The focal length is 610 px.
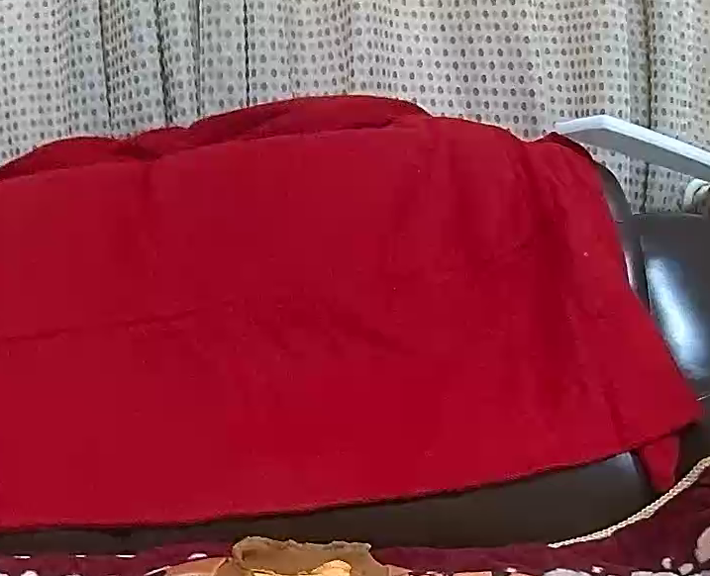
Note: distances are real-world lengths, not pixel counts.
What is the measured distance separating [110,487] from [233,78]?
2.241 feet

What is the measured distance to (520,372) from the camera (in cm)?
71.1

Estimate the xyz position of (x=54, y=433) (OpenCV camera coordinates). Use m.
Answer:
(-0.371, 0.165, 0.673)

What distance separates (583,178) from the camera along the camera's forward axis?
2.706ft

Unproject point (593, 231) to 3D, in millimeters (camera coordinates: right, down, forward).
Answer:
(311, -91, 765)

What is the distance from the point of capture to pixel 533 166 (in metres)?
0.799

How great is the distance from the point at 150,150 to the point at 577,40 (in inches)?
30.66

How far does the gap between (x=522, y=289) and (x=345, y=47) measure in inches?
21.55

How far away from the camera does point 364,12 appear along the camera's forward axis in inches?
39.17

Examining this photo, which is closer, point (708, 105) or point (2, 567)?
point (2, 567)

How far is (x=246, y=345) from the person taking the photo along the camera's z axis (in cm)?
72.5

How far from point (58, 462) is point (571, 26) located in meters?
1.118

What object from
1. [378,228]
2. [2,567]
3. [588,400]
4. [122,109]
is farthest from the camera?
[122,109]

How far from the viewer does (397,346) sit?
0.724 metres

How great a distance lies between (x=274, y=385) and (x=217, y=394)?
0.069m

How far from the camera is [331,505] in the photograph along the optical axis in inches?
25.03

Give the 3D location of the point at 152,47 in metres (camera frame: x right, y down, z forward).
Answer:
(-0.321, -0.434, 0.953)

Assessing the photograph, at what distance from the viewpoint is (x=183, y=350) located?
28.49 inches

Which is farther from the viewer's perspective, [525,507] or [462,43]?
[462,43]

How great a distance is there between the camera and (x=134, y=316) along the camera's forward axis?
29.29 inches

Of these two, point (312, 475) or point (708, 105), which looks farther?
point (708, 105)

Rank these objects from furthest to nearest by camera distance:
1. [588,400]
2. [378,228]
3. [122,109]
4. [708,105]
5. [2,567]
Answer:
[708,105] > [122,109] > [378,228] > [588,400] > [2,567]

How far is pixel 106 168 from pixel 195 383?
1.266ft
